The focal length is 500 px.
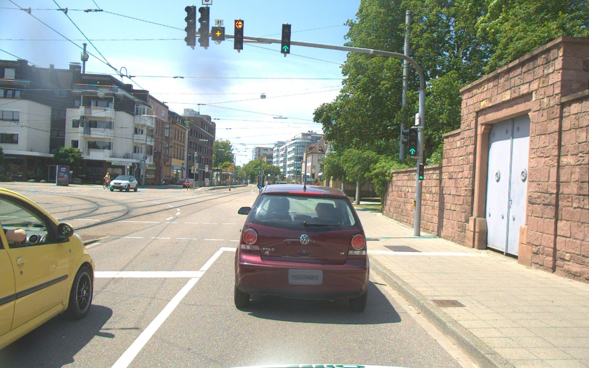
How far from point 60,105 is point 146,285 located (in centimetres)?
7141

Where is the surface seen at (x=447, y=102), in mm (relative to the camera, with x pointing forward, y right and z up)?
(20259, 6045, 3057)

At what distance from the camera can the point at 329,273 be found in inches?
215

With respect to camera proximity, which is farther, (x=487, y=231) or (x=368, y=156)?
(x=368, y=156)

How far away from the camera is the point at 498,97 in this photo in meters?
11.0

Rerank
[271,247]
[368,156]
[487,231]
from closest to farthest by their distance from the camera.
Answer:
[271,247], [487,231], [368,156]

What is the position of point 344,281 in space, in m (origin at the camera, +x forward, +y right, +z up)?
(5.46, 0.49, -1.06)

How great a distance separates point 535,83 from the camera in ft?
30.9

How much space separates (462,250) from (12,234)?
9.80 meters

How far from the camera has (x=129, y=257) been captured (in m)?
9.49

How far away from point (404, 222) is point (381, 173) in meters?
3.77

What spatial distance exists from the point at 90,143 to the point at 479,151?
6986cm

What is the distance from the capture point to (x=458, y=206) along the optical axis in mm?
13266

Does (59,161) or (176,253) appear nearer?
(176,253)

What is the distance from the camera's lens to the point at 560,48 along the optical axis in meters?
8.60

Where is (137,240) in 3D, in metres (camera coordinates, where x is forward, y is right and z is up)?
(11.96, -3.91, -1.38)

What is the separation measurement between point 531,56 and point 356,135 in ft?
66.8

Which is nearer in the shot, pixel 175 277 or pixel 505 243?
pixel 175 277

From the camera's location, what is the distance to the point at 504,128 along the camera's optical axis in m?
11.4

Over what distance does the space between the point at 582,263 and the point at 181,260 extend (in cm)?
676

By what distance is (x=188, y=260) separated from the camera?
30.3ft

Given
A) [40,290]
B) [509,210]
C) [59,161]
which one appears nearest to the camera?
[40,290]

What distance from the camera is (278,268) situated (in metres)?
5.41
